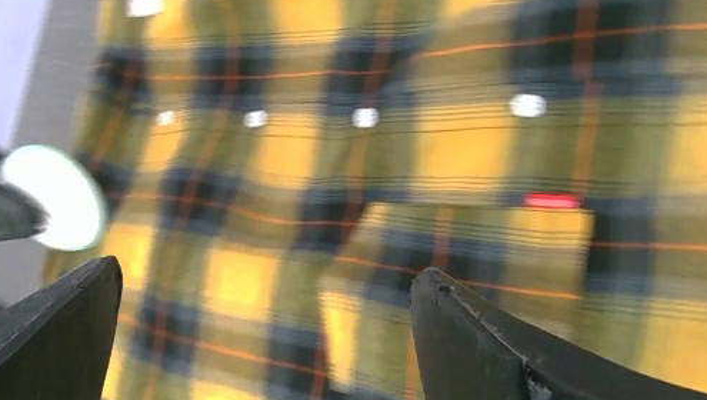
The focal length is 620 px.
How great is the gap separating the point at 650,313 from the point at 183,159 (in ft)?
1.09

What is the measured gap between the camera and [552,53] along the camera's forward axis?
13.59 inches

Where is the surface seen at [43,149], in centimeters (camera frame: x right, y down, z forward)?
(-10.7, -1.8, 20.1)

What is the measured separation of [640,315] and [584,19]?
0.15 metres

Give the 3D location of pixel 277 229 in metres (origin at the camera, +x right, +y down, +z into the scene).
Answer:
(-0.053, 0.020, 0.424)

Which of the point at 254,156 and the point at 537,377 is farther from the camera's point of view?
the point at 254,156

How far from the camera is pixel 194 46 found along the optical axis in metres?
0.50

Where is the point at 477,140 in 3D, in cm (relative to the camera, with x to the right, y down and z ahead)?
(7.0, -3.4, 36.9)

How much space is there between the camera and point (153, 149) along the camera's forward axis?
0.51 m

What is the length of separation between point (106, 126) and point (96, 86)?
4.1cm

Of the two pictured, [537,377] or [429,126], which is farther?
[429,126]

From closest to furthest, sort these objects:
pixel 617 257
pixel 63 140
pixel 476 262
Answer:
pixel 617 257 → pixel 476 262 → pixel 63 140

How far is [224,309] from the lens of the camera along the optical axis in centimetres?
41.5

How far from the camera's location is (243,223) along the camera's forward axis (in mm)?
432

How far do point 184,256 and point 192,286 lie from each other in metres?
0.02

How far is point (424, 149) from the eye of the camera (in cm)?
38.2

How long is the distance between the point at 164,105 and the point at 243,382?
0.25 metres

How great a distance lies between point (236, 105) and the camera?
1.551 ft

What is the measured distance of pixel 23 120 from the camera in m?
0.67

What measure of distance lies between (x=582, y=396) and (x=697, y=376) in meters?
0.24

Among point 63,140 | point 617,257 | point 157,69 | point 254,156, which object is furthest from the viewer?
point 63,140

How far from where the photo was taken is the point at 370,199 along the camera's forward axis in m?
0.40

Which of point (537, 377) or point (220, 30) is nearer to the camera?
point (537, 377)
